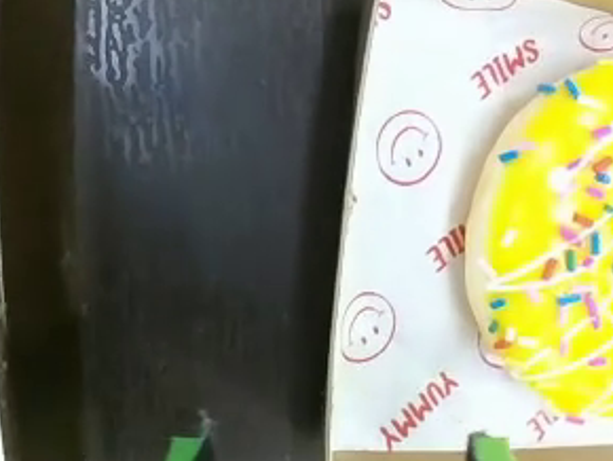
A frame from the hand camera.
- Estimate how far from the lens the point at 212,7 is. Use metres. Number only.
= 0.163
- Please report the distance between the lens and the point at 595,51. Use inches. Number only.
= 6.7
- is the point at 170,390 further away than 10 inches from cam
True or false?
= False
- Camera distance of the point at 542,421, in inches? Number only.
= 7.7
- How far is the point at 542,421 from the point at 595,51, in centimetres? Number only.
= 9.8
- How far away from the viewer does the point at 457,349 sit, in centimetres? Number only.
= 18.2
